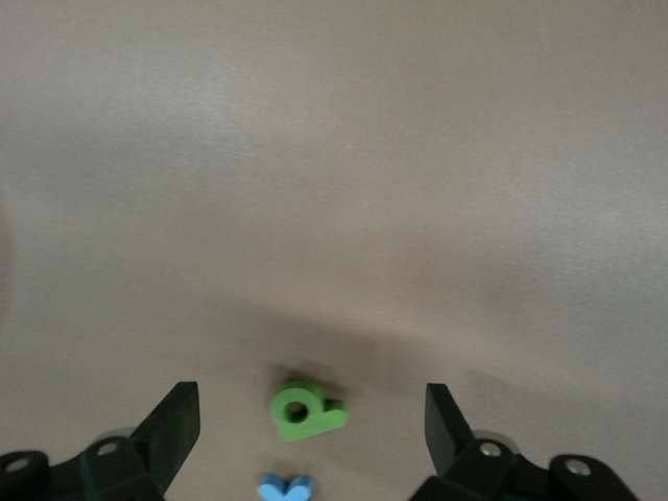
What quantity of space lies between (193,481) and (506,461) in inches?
6.45

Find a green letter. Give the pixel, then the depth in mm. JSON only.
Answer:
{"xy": [303, 409], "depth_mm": 187}

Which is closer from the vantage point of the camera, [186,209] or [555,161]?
[555,161]

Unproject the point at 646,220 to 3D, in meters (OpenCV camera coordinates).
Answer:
(0.121, -0.013, 0.157)

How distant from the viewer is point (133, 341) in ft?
0.64

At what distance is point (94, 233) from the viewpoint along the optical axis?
0.19 metres

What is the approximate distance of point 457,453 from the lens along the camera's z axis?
11.3cm

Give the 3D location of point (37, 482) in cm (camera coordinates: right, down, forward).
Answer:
(-7.2, 5.4, 9.6)

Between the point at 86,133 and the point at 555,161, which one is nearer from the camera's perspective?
the point at 555,161

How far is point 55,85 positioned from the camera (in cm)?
18.2

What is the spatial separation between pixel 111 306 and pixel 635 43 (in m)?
0.25

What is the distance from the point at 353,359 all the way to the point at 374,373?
1.1cm

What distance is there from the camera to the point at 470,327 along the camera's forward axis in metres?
0.17

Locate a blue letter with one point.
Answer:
(285, 488)

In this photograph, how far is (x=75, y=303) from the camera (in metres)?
0.20

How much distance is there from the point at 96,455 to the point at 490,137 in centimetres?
16.7

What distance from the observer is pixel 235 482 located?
0.649ft

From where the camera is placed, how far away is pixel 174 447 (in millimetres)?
128
